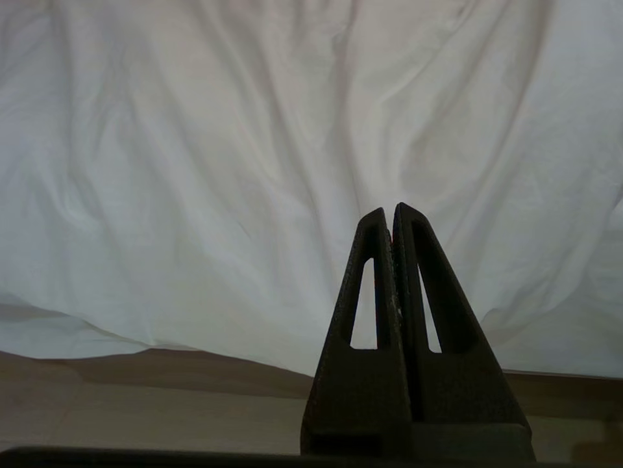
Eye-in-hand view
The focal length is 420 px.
Question: Which of pixel (486,285) or pixel (84,296) is the shorter distance from the camera?
Answer: pixel (486,285)

Question: Which of pixel (457,381) or the hanging duvet at pixel (196,163) is the shorter distance from the camera?
Answer: pixel (457,381)

Question: Which of pixel (315,99) or pixel (528,83) is the shorter distance from the camera?
Answer: pixel (528,83)

Question: Looking at this photo, what's the depth of pixel (237,344)?
Answer: 36 centimeters

Question: Tell me the distance from the camera to pixel (252,329).
Answer: 34 centimeters

Question: how far pixel (486,285) from the hanging duvet at pixel (196,163)
Answer: 25 centimeters

